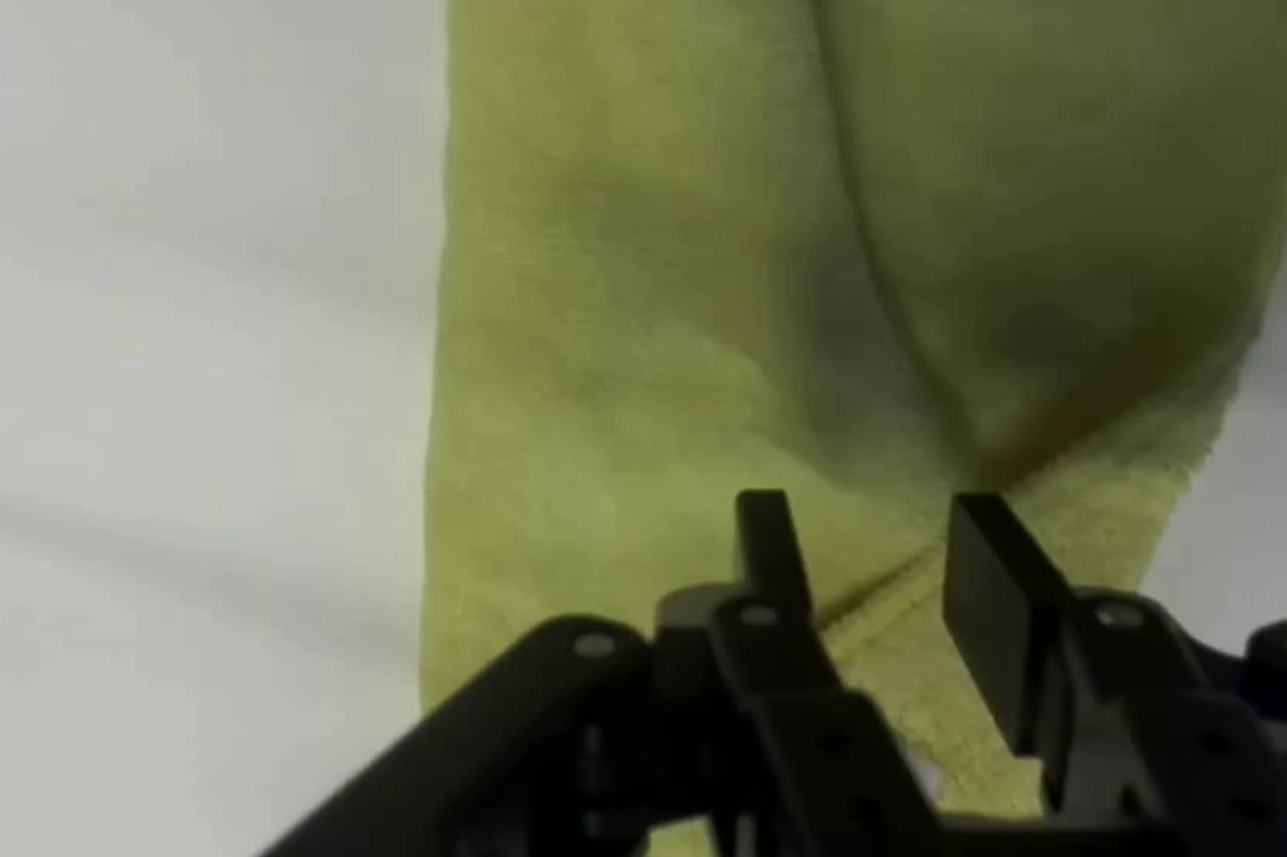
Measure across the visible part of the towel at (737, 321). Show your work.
Physical size: about 13.8 cm
Opposite edges: (440, 314), (1251, 334)
Size in pixels = sqrt((1251 - 440)^2 + (334 - 314)^2) = 811 px
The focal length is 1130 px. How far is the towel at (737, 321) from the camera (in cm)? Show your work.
Distance from the camera = focal length * physical size / size in pixels = 1130 * 13.8 / 811 = 19.2 cm
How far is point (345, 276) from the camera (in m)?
0.20
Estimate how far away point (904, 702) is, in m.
0.20
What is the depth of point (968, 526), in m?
0.16
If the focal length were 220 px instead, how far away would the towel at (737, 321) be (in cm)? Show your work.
Distance from the camera = focal length * physical size / size in pixels = 220 * 13.8 / 811 = 3.7 cm
